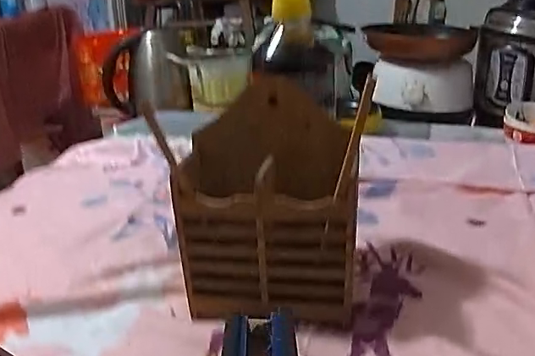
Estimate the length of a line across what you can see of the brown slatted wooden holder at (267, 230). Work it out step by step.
True size ≈ 14.4 cm
Edges: (172, 194), (356, 201)
Size in pixels = √((356 - 172)² + (201 - 194)²) = 184 px
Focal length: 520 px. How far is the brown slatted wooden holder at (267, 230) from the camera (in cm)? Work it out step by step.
Distance = focal length × true size / size in pixels = 520 × 14.4 / 184 = 40.7 cm
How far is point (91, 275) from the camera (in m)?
0.512
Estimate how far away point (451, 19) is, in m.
2.208
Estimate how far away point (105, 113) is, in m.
2.243
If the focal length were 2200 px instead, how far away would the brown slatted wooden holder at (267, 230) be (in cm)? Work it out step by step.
Distance = focal length × true size / size in pixels = 2200 × 14.4 / 184 = 172.2 cm
